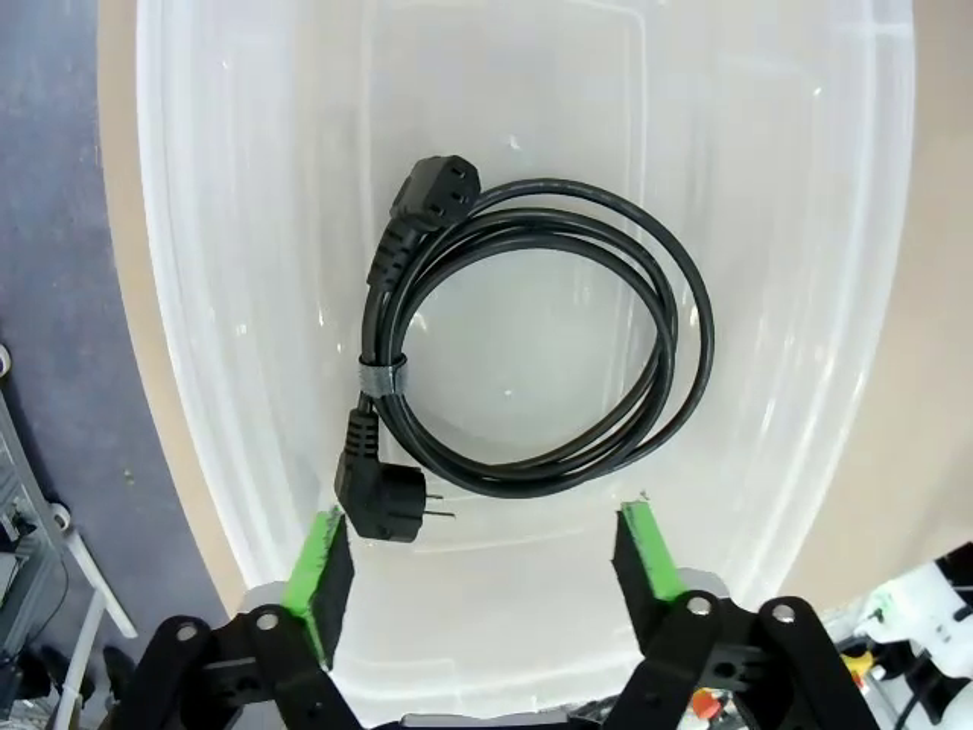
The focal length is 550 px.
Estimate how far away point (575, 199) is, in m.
0.219
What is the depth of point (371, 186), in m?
0.205
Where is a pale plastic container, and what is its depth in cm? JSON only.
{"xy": [751, 120], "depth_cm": 21.0}
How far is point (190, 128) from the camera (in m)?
0.102
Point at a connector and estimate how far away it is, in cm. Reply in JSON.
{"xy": [380, 495], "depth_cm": 23.3}
